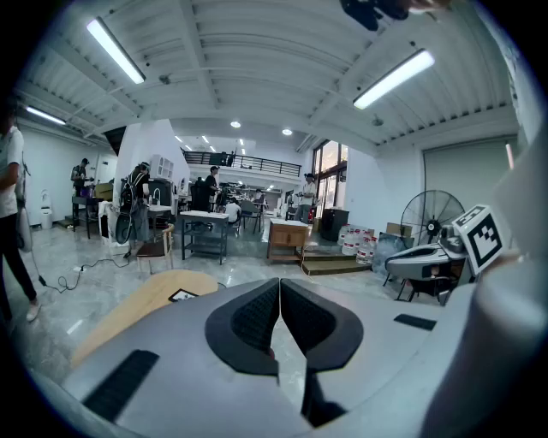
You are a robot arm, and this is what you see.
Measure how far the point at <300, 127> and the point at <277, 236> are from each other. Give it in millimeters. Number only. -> 2183
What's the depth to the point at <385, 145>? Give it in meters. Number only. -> 2.343
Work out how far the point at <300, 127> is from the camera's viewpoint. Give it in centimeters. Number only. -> 224.6
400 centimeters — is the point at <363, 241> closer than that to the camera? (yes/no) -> Yes
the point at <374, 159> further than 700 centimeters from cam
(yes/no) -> No
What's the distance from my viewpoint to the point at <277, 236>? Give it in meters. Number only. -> 2.098
